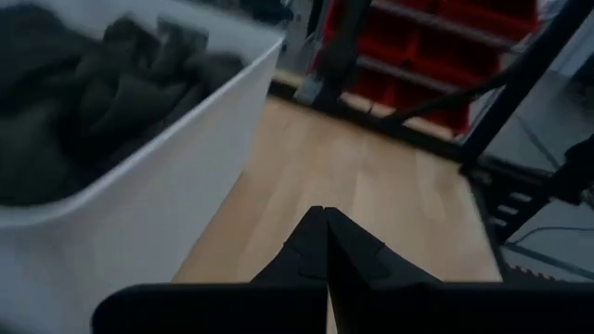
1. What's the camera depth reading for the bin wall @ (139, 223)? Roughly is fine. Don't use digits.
Twenty centimetres
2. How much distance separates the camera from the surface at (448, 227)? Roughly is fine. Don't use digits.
Fifty-two centimetres
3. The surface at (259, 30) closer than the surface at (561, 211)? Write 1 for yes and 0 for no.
1
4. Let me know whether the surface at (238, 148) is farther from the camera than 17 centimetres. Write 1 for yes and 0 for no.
1
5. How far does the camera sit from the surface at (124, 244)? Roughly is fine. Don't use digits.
Nineteen centimetres
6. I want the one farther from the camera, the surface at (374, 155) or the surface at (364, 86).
The surface at (364, 86)
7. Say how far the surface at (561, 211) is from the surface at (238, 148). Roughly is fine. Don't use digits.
Three hundred five centimetres
